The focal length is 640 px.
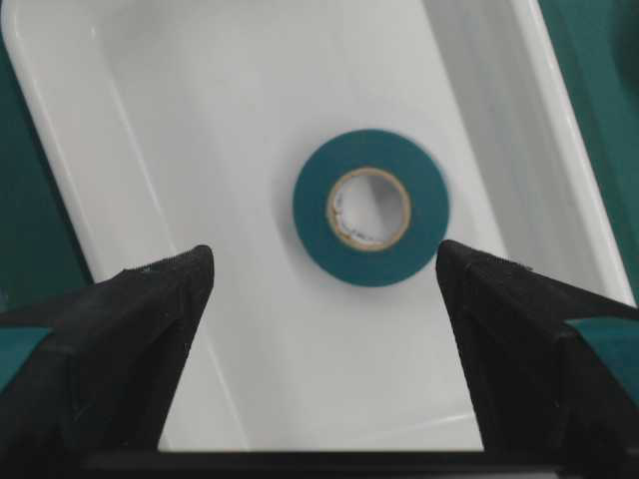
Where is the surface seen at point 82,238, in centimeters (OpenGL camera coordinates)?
(-10.8, -0.1, -29.9)

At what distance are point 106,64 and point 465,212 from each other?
0.635 ft

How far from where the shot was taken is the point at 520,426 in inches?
4.86

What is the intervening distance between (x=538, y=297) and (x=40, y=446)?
0.087m

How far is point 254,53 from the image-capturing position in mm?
304

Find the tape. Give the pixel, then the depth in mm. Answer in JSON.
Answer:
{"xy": [370, 268], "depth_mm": 283}

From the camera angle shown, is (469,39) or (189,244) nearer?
(469,39)

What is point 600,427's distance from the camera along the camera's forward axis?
88mm

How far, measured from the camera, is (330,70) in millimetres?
296

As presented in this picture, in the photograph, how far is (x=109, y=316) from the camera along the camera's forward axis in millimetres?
109

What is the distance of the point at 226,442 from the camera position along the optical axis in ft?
1.091

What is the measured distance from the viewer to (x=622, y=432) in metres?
0.088

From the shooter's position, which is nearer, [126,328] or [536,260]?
[126,328]

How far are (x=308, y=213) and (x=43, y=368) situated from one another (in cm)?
20.2

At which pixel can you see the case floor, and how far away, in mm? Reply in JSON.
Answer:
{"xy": [199, 150], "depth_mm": 319}

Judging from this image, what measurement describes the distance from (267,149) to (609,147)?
154 mm

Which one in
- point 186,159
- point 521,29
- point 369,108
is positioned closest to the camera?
point 521,29

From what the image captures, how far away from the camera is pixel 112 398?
128 millimetres

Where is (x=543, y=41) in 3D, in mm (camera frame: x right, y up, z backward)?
(87, 73, -237)
